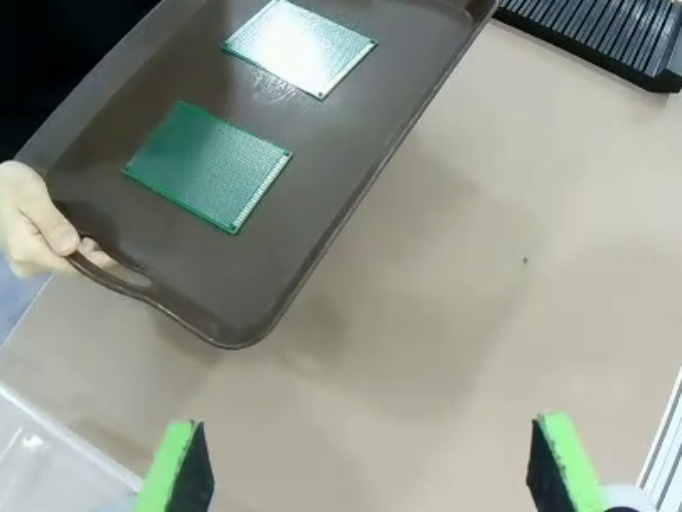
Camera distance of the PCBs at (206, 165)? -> Roughly 0.46m.
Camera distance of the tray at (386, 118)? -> Roughly 0.47m.
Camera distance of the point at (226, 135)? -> Roughly 0.47m.
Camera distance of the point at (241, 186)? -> Roughly 0.45m.
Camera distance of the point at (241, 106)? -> Roughly 0.48m.
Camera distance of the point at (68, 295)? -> Roughly 0.58m.
